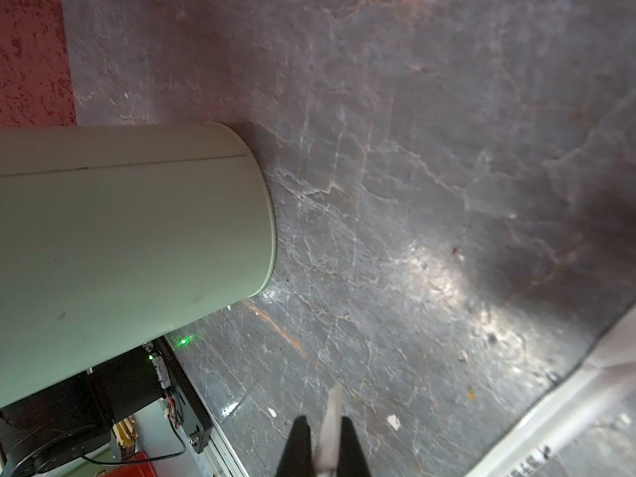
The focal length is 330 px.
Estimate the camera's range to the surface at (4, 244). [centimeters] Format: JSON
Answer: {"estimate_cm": 10.9}
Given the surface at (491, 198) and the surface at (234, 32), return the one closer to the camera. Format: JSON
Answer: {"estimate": "surface at (491, 198)"}
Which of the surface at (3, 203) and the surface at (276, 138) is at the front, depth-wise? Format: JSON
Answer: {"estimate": "surface at (3, 203)"}
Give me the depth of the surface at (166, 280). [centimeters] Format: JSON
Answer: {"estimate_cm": 14.6}
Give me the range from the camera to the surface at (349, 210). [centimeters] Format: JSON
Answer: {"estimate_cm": 14.3}
